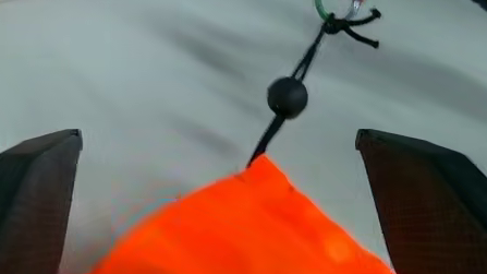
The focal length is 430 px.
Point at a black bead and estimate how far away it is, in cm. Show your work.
Position in the image: (288, 95)
Edge pixels: (273, 82), (301, 110)
Span in the image = sqrt((301 - 273)**2 + (110 - 82)**2) = 40 px
True span ~ 1.6 cm
Distance = focal length * true span / span in the image = 430 * 1.6 / 40 = 17.2 cm
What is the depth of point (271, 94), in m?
0.176
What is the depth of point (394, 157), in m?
0.087
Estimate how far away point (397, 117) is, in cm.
29.7
